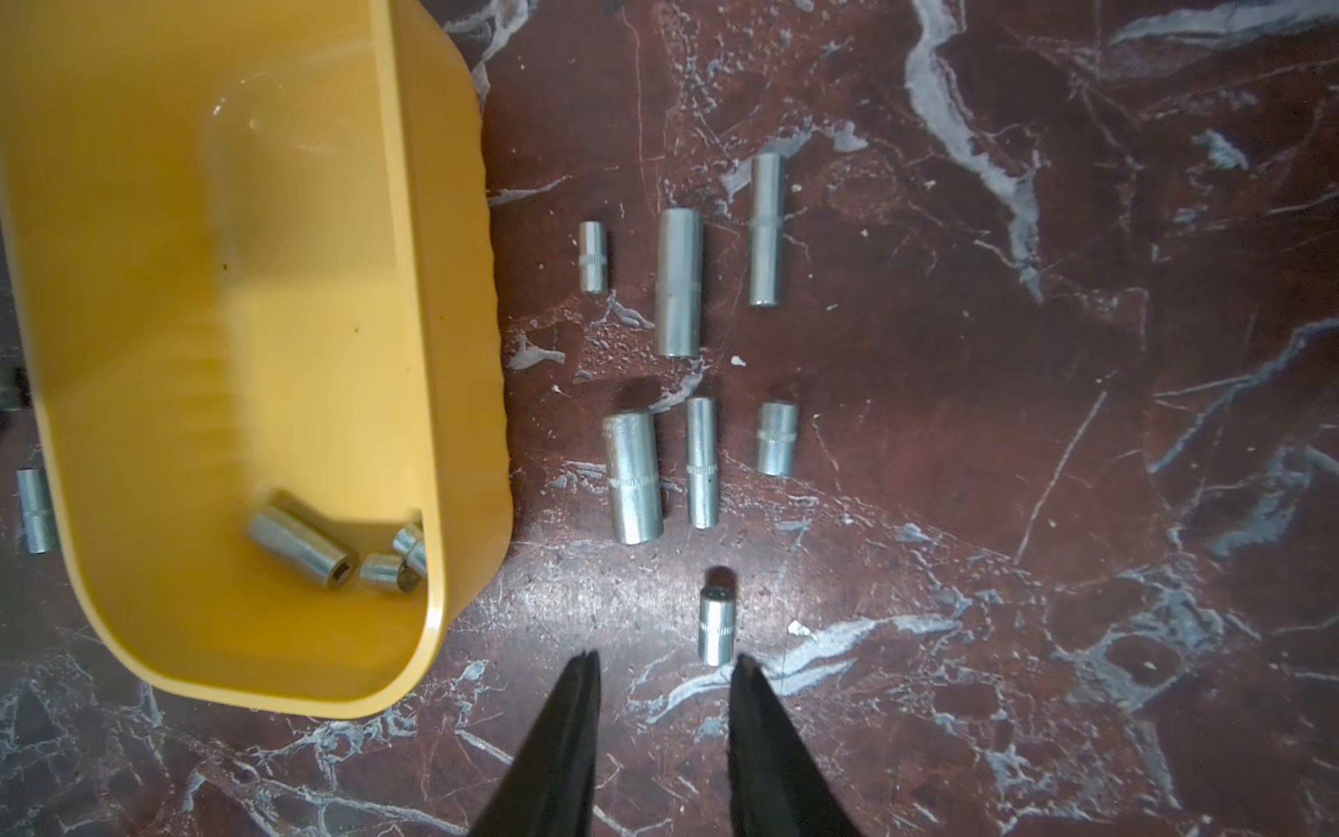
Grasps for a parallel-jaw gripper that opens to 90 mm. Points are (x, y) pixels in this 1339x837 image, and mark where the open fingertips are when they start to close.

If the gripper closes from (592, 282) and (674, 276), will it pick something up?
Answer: No

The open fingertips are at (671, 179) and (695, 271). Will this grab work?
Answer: No

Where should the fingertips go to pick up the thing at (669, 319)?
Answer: [[633, 288], [733, 287]]

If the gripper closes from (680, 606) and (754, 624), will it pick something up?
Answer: Yes

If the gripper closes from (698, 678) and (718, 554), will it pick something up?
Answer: Yes

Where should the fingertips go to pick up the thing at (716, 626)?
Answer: [[672, 610], [762, 630]]

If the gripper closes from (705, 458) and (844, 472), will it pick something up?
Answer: No

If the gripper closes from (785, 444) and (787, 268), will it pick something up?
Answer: No

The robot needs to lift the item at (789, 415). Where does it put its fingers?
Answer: [[770, 375], [776, 493]]

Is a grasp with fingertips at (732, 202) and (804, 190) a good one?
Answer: Yes

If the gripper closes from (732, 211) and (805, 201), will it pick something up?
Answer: Yes

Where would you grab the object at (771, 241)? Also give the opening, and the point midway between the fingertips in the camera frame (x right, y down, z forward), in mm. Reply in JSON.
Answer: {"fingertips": [[728, 232], [805, 233]], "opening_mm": 28, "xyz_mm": [39, -61, 170]}

